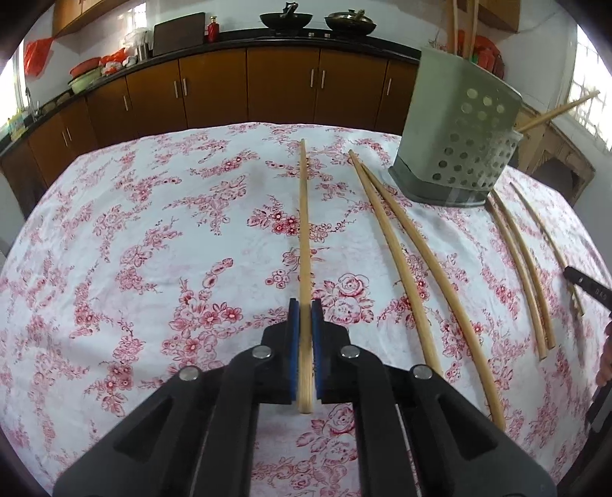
Q: nearer the camera? the light wooden chopstick at 304,214 or the spot at 391,60
A: light wooden chopstick at 304,214
Q: how far behind the spot at 384,375, depth-wise, is the spot at 379,218, in mm?
A: 120
Q: Could you estimate how far the spot at 273,163 is from the camera, in mm?
A: 226
Q: Is the spot at 476,332 set back farther from the camera than the pale green perforated utensil holder at 459,142? Yes or no?
A: No
Q: How far do you reckon the light wooden chopstick at 304,214 is from the pale green perforated utensil holder at 459,142, in mm?
A: 150
Q: Camera distance of the spot at 223,60, in mm?
A: 875
Q: how far away is the spot at 379,218 from the spot at 273,163
[mm]
A: 119
Q: Depth to the spot at 158,325, please. [mm]
A: 114
